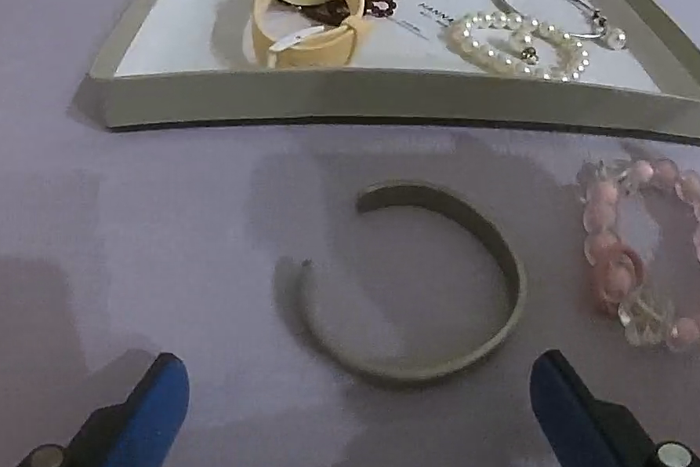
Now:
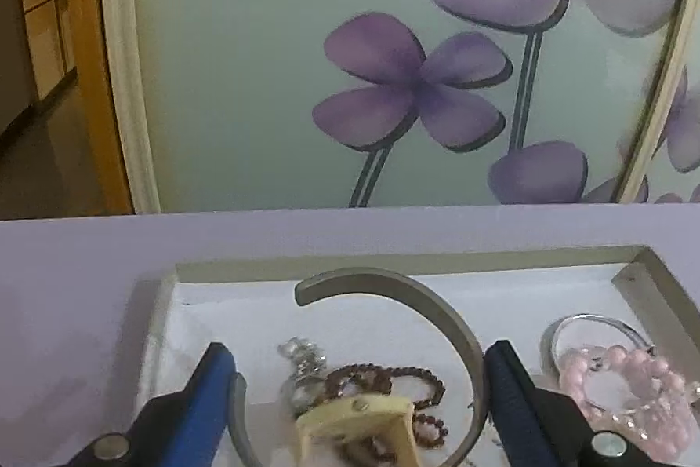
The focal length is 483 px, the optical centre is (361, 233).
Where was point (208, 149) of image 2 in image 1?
out of view
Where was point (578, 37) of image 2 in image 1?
out of view
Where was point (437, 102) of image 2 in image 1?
out of view
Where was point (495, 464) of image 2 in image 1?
[435, 33]
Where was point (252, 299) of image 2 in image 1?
out of view
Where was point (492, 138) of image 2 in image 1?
out of view
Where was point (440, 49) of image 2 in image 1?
out of view
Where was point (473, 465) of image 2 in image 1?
[416, 31]
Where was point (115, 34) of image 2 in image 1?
out of view
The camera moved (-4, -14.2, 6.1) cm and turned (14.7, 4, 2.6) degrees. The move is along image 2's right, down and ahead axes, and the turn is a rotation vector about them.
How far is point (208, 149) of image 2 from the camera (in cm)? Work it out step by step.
Same point in image 1: out of view, so can't triangulate
Depth by eye ≈ 63.9 cm
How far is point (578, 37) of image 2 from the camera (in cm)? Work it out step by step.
Same point in image 1: out of view, so can't triangulate
Depth by eye ≈ 60.9 cm
